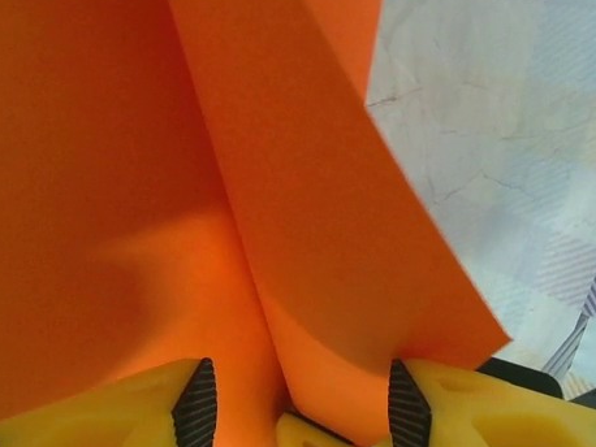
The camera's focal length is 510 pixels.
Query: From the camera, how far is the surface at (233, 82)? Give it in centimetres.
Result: 7.8 cm
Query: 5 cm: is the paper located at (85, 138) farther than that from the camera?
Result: yes
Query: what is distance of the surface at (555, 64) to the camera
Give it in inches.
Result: 8.8 in
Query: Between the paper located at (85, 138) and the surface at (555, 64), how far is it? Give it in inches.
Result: 8.5 in
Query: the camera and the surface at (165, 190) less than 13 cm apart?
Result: yes
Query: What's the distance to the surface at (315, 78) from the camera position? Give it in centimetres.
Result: 7.4 cm
